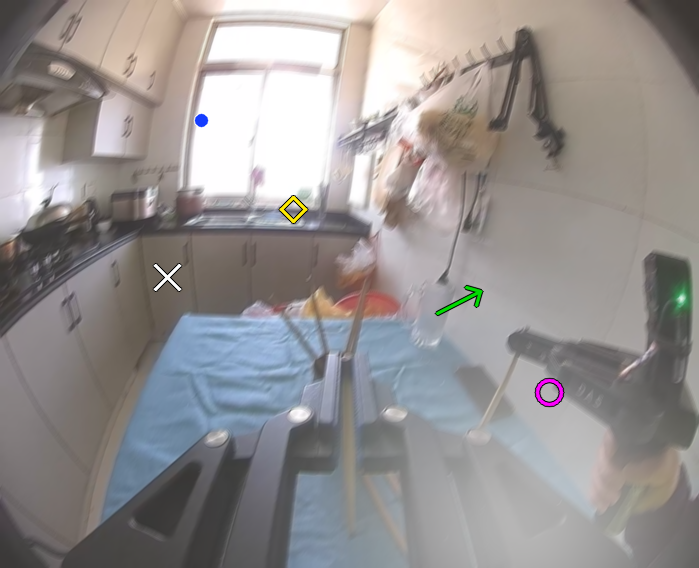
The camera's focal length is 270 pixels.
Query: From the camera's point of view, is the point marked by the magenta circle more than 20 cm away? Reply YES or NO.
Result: YES
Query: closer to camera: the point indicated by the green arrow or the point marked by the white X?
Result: the point indicated by the green arrow
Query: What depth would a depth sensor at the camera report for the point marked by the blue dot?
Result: 158 cm
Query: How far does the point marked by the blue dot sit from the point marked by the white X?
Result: 128 cm
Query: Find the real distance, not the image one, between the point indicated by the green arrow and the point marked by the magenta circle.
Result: 36 cm
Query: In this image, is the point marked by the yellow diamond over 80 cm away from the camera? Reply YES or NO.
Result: YES
